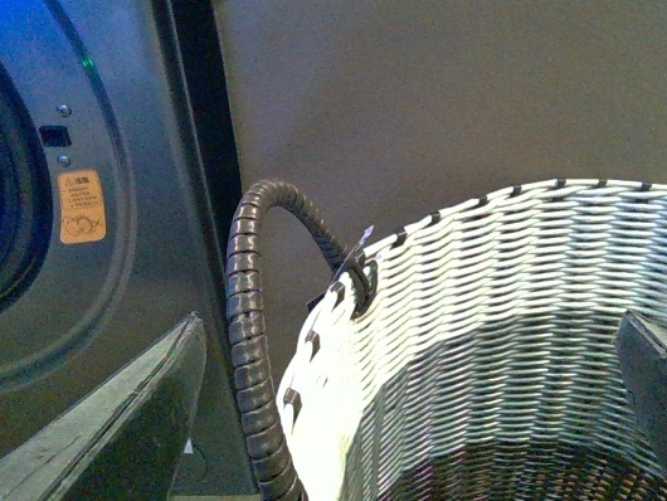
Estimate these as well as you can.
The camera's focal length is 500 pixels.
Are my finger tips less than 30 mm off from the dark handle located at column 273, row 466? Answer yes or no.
no
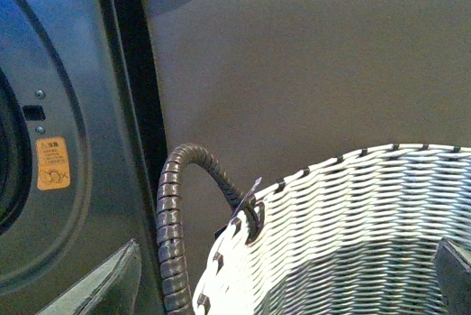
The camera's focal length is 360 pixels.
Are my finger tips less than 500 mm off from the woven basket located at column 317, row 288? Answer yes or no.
yes
